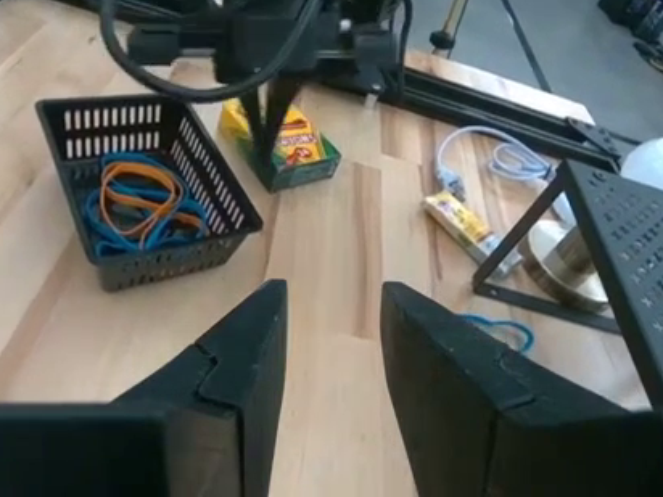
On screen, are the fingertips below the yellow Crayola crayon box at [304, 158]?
yes
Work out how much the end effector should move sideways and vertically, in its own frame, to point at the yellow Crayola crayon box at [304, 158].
left: 0.1 inches, down: 2.5 inches
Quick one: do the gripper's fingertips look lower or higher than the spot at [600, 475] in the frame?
higher
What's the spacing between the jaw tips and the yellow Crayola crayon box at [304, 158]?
around 13.9 inches
